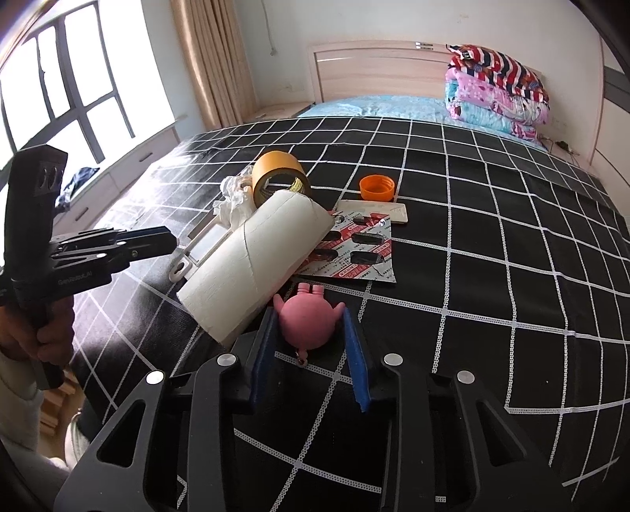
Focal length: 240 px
(1) delta depth pixel (443, 107) vs pixel (341, 316)?
A: 1.057 m
B: 0.546 m
Solution: A
(2) delta depth pixel (280, 346) vs pixel (192, 410)?
A: 0.165 m
B: 0.078 m
C: 0.348 m
Solution: B
(3) delta depth pixel (290, 122) vs pixel (457, 144)?
A: 0.062 m
B: 0.135 m
Solution: B
(4) Estimate the real-world distance between pixel (280, 346) and pixel (443, 107).
A: 3.219 m
B: 0.901 m
C: 1.703 m
Solution: C
(5) Distance of pixel (403, 143) from the lens?
A: 0.089 m
B: 0.264 m
C: 0.154 m
Solution: B
(6) Tell me how far it is between pixel (341, 316) and pixel (290, 122).
A: 0.382 m
B: 0.082 m
C: 0.229 m
D: 0.137 m
Solution: A
